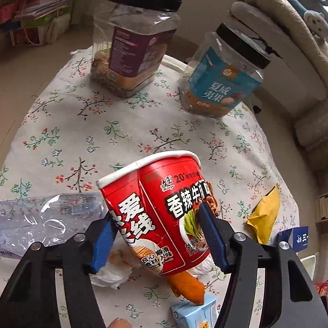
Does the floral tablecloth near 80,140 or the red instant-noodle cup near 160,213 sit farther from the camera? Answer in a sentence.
The floral tablecloth is further away.
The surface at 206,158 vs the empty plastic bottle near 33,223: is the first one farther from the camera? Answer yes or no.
Yes
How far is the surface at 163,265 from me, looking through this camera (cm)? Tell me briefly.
9.5 cm from the camera.
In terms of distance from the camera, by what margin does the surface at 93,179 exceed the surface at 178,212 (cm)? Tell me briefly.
By about 7.2 cm.
